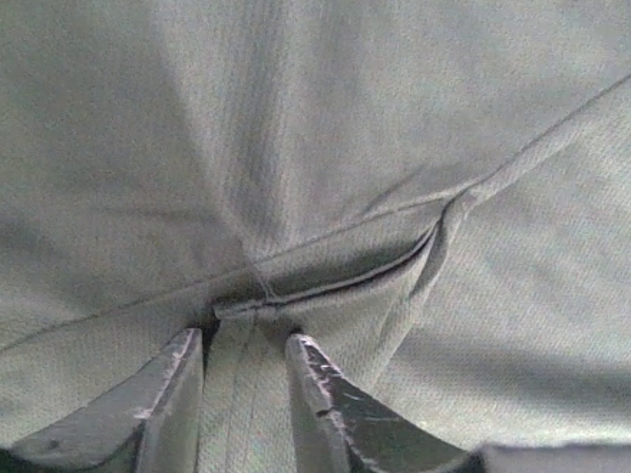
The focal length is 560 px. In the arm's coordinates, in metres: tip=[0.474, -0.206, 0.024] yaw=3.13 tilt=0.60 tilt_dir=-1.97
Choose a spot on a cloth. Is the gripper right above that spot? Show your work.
Cloth: at (416, 148)
Where the gripper would land: (239, 340)
Gap right in the picture ≈ 0.046 m
Gap up in the picture ≈ 0.052 m
Picture right, in the arm's axes = (cos(yaw), sin(yaw)) = (cos(3.13), sin(3.13)) = (-1.000, 0.012)
Picture up, in the arm's axes = (-sin(yaw), cos(yaw)) = (-0.012, -1.000)
Move = gap right · picture right + gap up · picture up = 0.046 · (-1.000, 0.012) + 0.052 · (-0.012, -1.000) = (-0.047, -0.051) m
Goal = tip + move = (0.474, -0.206) + (-0.047, -0.051) = (0.427, -0.257) m
Distance to move = √((-0.047)² + (-0.051)²) = 0.069 m
Lined up (within 0.02 m)? 0.069 ≥ 0.02, so no
